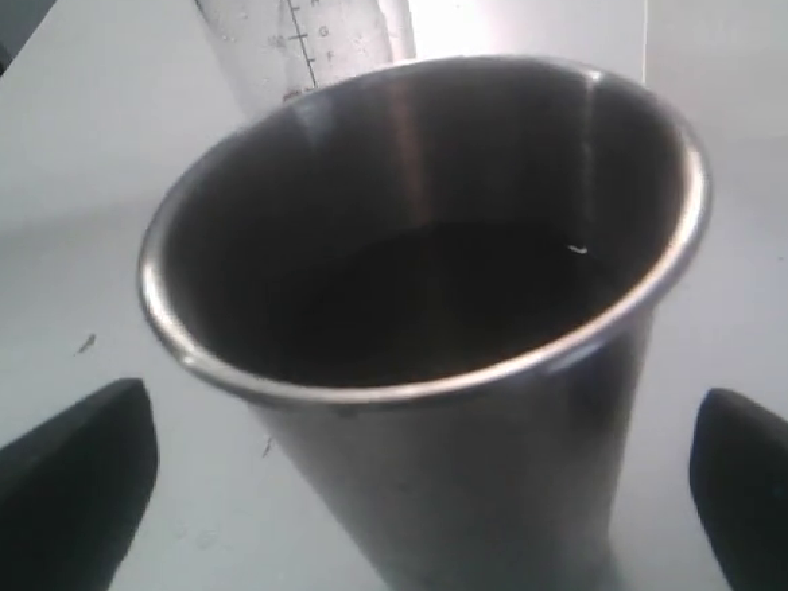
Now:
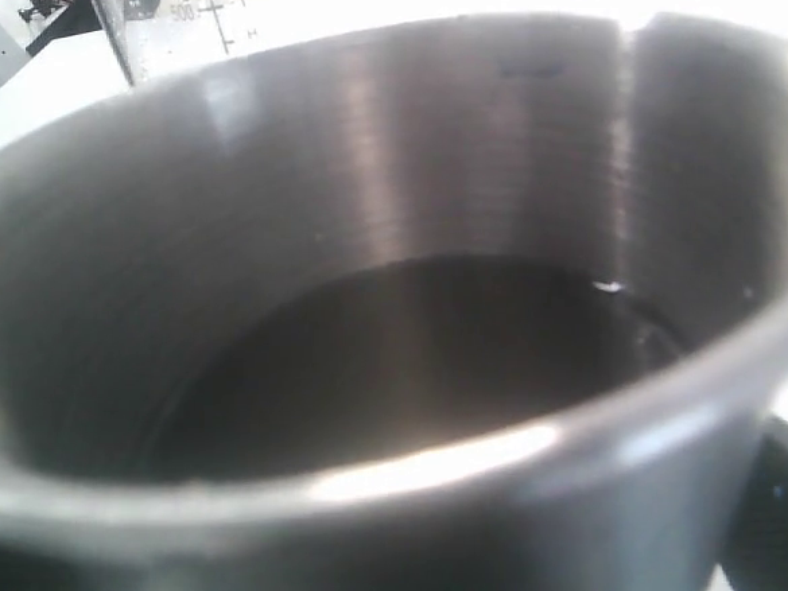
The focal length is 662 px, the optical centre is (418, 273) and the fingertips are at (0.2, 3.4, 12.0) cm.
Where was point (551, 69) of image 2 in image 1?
[534, 99]
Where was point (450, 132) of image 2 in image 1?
[471, 140]
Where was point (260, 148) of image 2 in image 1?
[336, 149]
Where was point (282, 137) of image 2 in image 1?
[347, 144]
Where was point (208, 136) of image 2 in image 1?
[302, 144]
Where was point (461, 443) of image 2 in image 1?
[474, 370]
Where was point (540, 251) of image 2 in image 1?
[529, 217]
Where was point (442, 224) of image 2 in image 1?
[464, 202]
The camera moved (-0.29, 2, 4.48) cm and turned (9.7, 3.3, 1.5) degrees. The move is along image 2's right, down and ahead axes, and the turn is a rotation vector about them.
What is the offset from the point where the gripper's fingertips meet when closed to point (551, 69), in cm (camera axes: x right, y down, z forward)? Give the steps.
Match in image 1: (534, 99)
Lens distortion: small
Corrected for the turn = (534, 99) rotated by (-9.7, -3.3, -1.5) degrees = (489, 213)
Disparity in y = 213 − 69 = 144 px
Pixels from centre = 213 − 273 = -60 px
Depth = (focal length × move down − pixels from centre × move ahead) ÷ disparity = (662 × 2 − (-60) × 4.48) ÷ 144 = (1324 − (-268.8)) ÷ 144 = 1592.8 ÷ 144 = 11.1 cm
Right of the camera = (x − centre x) × depth ÷ focal length = (551 − 418) × 11.1 ÷ 662 = 2.2 cm
Down from the camera = (y − centre y) × depth ÷ focal length = (69 − 273) × 11.1 ÷ 662 = -3.4 cm
From the fingertips = (right, down, depth) − fingertips = (2.2, -3.4, 11.1) − (0.2, 3.4, 12.0) = (2.0, -6.8, -0.9) cm
Would closing now pinch that exact spot? no
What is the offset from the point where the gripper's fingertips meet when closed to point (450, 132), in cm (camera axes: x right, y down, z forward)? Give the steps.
Match in image 1: (471, 140)
Lens distortion: small
Corrected for the turn = (471, 140) rotated by (-9.7, -3.3, -1.5) degrees = (430, 253)
Disparity in y = 253 − 132 = 121 px
Pixels from centre = 253 − 273 = -20 px
Depth = (focal length × move down − pixels from centre × move ahead) ÷ disparity = (662 × 2 − (-20) × 4.48) ÷ 121 = (1324 − (-89.6)) ÷ 121 = 1413.6 ÷ 121 = 11.7 cm
Right of the camera = (x − centre x) × depth ÷ focal length = (450 − 418) × 11.7 ÷ 662 = 0.6 cm
Down from the camera = (y − centre y) × depth ÷ focal length = (132 − 273) × 11.7 ÷ 662 = -2.5 cm
From the fingertips = (right, down, depth) − fingertips = (0.6, -2.5, 11.7) − (0.2, 3.4, 12.0) = (0.4, -5.9, -0.3) cm
Would closing now pinch that exact spot? no
